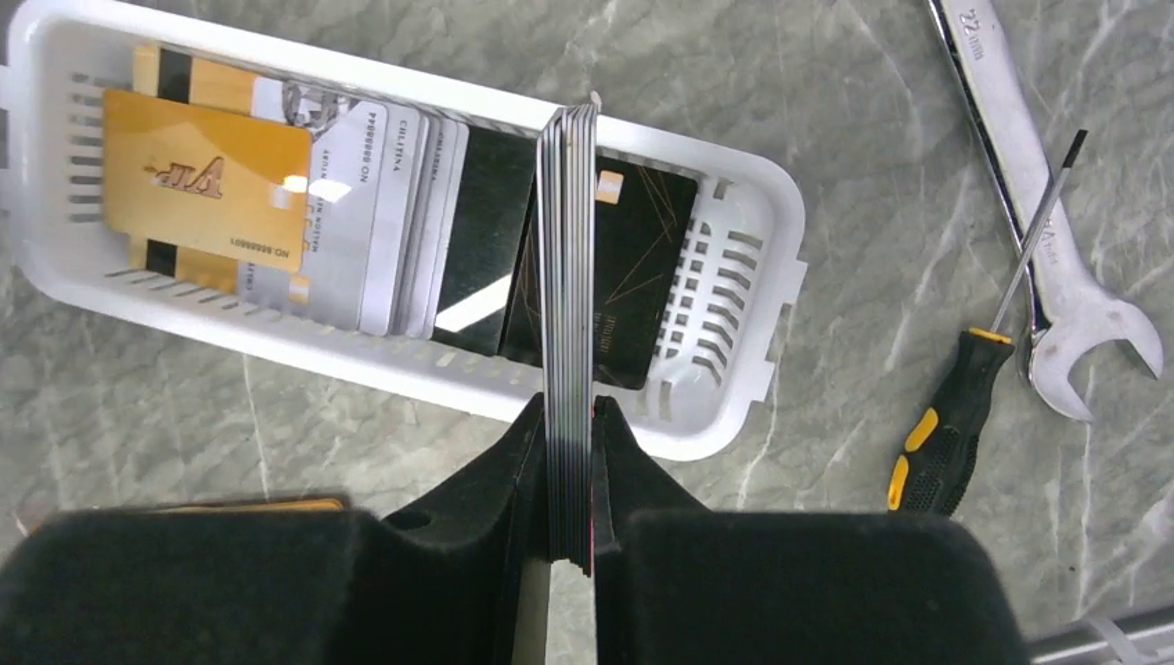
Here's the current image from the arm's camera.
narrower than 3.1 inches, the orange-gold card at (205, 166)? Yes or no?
Yes.

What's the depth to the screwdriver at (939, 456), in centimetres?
22.6

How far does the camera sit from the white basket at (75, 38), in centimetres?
20.3

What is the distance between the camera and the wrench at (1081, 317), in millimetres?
224

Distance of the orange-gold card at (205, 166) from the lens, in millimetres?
227

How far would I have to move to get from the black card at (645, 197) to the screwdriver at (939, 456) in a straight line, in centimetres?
14.8

